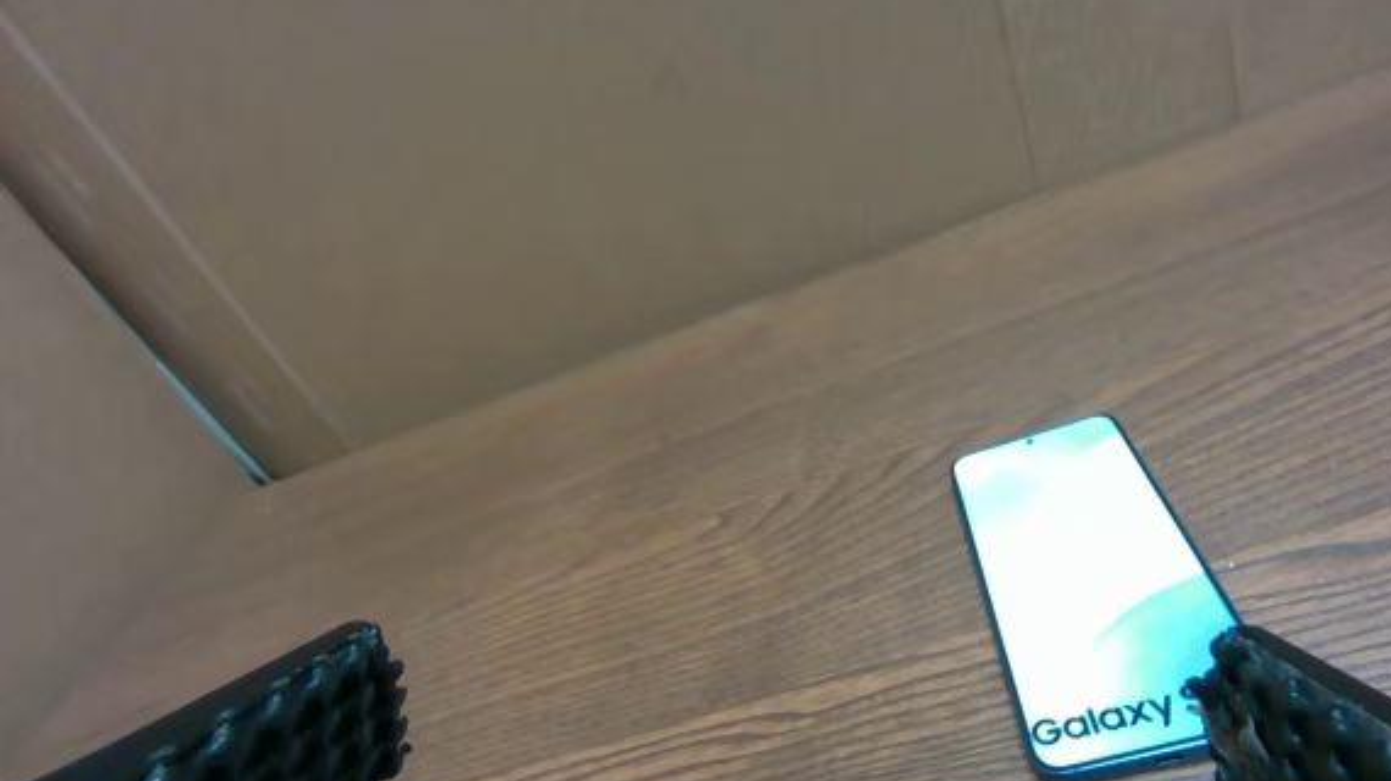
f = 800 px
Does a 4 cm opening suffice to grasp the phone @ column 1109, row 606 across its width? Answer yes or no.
No.

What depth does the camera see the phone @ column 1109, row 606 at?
27.1 cm.

